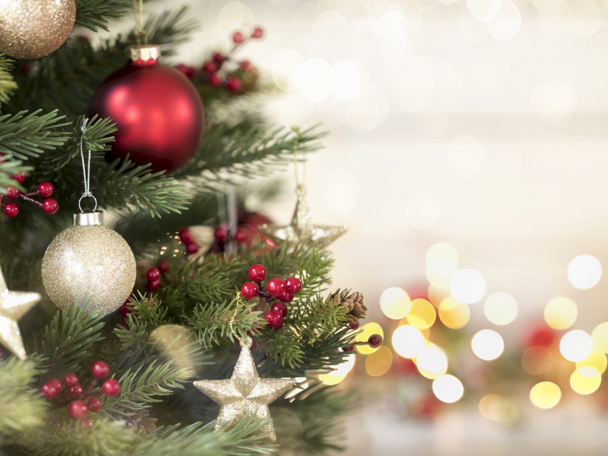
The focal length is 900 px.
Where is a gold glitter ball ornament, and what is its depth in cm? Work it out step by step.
Position in the image: (89, 266)
Opposite edges: (74, 214), (104, 313)
Size in pixels = √((104 − 74)² + (313 − 214)²) = 103 px
True size ≈ 6.2 cm
Distance from the camera = focal length × true size / size in pixels = 900 × 6.2 / 103 = 54.2 cm
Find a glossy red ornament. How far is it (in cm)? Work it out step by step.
Position in the image: (151, 111)
Opposite edges: (125, 64), (181, 165)
Size in pixels = √((181 − 125)² + (165 − 64)²) = 115 px
True size ≈ 7.7 cm
Distance from the camera = focal length × true size / size in pixels = 900 × 7.7 / 115 = 60.3 cm
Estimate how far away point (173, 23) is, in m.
0.732
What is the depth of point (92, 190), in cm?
61.0
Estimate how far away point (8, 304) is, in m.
0.488
